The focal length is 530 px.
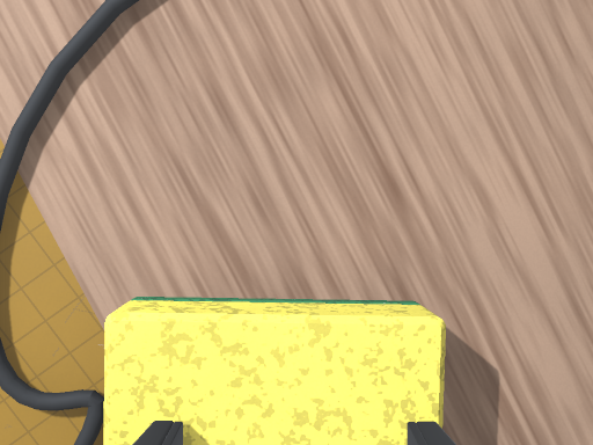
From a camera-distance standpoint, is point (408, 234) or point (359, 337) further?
point (408, 234)

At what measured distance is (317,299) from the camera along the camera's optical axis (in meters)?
0.176

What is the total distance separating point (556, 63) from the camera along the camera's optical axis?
179mm

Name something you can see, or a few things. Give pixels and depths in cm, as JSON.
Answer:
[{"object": "sponge", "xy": [272, 370], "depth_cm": 14.9}]

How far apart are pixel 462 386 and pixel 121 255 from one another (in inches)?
4.82

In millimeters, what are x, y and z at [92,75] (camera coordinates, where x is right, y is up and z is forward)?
(-66, 47, 172)

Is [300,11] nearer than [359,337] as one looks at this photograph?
No

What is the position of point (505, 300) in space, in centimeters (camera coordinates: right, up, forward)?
(7.1, -2.6, 18.1)

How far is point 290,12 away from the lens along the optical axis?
0.174 metres

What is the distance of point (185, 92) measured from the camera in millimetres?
174

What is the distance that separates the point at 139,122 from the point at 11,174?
0.140 ft

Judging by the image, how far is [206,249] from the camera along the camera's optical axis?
0.576 ft

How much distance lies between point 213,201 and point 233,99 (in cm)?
3.4

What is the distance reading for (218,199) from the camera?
175mm

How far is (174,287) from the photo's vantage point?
175 millimetres

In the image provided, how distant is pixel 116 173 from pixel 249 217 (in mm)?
45

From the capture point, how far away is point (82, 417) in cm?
17.6
